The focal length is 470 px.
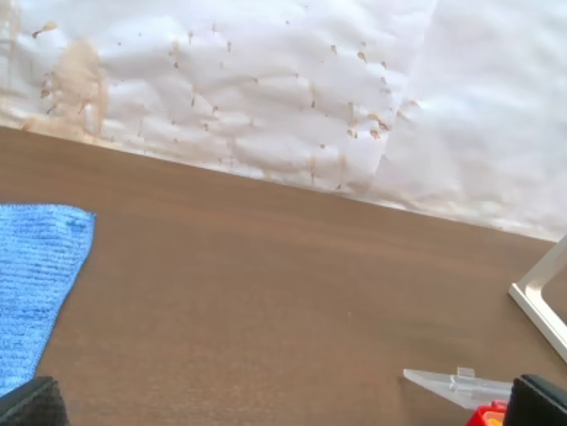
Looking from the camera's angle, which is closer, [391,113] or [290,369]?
[290,369]

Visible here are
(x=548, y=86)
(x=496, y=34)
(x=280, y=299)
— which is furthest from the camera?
(x=548, y=86)

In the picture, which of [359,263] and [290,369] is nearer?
[290,369]

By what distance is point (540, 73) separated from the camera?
2.082 ft

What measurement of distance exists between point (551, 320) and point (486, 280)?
0.086 metres

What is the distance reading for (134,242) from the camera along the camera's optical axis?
42.5 centimetres

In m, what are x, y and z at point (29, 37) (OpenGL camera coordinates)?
(-0.282, 0.195, -0.525)

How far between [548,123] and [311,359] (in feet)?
1.713

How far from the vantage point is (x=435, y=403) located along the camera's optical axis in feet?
1.175

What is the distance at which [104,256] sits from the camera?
39.6 centimetres

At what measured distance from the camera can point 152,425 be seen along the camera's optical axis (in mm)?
271

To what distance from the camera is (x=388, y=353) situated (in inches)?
15.51

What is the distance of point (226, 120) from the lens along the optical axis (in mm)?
597

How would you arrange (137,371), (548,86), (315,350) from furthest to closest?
(548,86)
(315,350)
(137,371)

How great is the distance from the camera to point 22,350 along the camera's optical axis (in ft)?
0.934

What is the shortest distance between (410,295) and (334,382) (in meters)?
0.174

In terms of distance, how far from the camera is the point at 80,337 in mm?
312

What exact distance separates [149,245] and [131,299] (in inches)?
3.14

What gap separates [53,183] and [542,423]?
48.7 cm

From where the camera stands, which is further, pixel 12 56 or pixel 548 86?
pixel 548 86

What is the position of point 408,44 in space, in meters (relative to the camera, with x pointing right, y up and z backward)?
(0.154, 0.206, -0.592)

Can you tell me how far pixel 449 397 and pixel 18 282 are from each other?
0.336 metres

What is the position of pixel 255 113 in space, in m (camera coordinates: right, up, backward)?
(-0.035, 0.125, -0.599)
